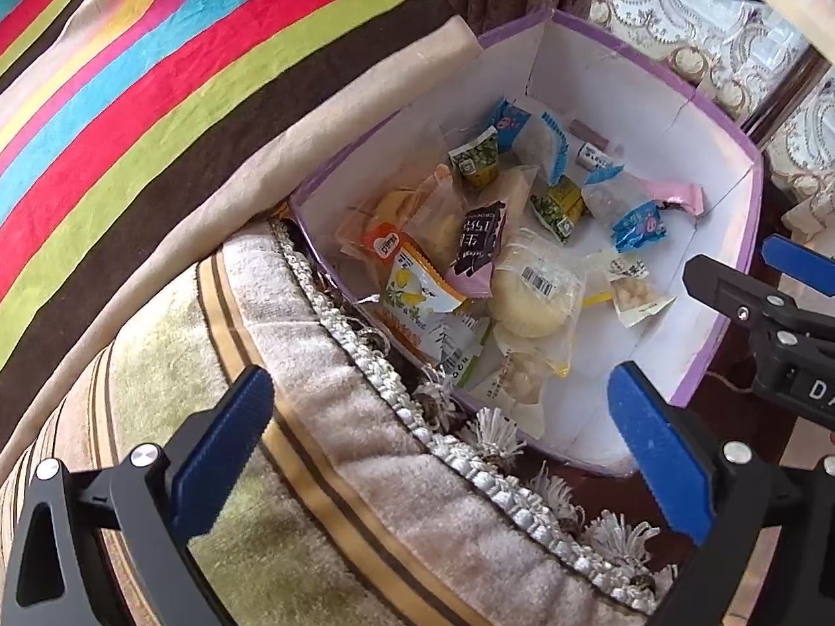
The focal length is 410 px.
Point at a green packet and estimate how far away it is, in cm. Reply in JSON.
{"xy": [559, 208], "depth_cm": 33.4}
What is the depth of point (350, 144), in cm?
23.9
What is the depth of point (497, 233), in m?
0.28
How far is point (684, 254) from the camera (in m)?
0.35
